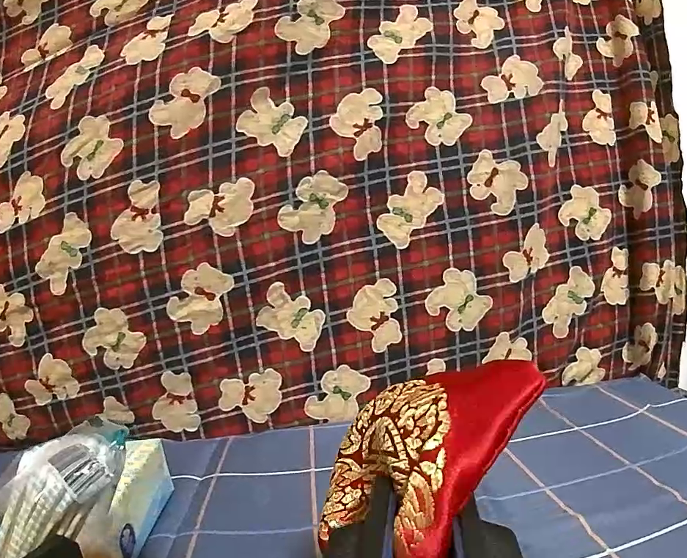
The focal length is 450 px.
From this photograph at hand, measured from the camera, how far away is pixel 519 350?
1.666 ft

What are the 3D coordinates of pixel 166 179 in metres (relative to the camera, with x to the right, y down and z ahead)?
(-0.185, -0.110, 0.440)

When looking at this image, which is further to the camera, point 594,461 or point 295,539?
point 594,461

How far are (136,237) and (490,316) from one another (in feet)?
1.318

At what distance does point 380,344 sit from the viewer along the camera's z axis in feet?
1.626

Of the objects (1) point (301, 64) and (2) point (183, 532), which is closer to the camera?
(2) point (183, 532)

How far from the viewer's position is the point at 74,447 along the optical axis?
128mm

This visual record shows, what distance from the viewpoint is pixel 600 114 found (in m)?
0.499

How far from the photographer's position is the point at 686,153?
1.734ft

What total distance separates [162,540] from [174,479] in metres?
0.100

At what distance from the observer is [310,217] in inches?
18.50

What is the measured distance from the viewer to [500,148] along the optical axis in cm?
48.5

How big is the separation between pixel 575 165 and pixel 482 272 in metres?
0.192

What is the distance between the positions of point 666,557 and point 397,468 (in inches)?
9.03

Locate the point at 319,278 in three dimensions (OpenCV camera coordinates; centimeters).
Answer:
(-2.6, -0.1, 48.5)

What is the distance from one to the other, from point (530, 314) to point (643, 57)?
403mm

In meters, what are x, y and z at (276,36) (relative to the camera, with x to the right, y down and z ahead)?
(-0.081, -0.264, 0.434)

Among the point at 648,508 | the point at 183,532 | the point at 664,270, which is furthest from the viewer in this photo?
the point at 664,270

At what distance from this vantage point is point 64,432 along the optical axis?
0.452 meters

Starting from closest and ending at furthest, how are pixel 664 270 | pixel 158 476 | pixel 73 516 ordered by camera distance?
pixel 73 516 < pixel 158 476 < pixel 664 270

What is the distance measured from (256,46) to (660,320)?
59.3 cm

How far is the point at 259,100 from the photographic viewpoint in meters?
0.449

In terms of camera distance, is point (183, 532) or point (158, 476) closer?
point (183, 532)
